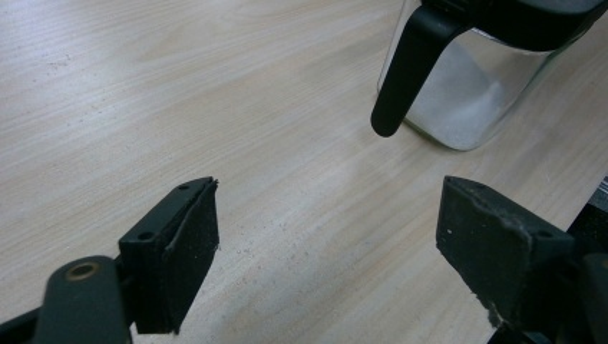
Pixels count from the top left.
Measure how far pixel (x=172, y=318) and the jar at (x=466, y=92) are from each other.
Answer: ~5.9 inches
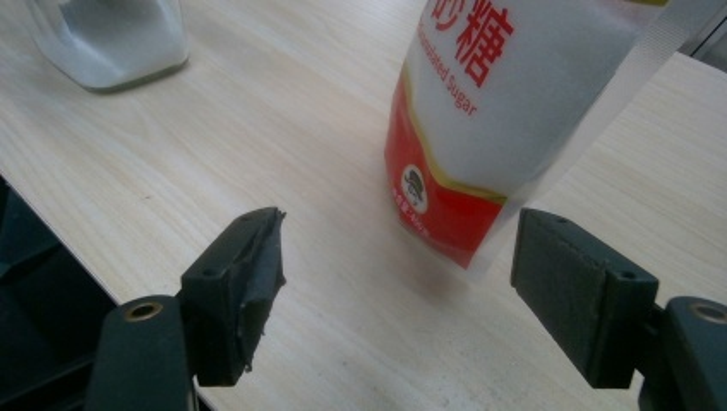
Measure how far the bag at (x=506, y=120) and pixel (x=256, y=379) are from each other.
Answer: ~5.1 inches
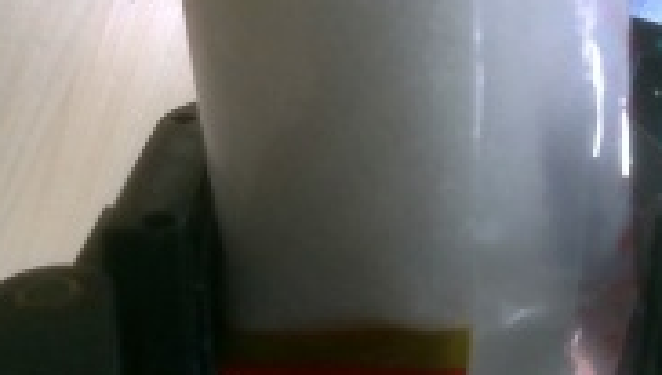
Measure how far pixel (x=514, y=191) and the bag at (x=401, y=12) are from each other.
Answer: ~0.8 inches
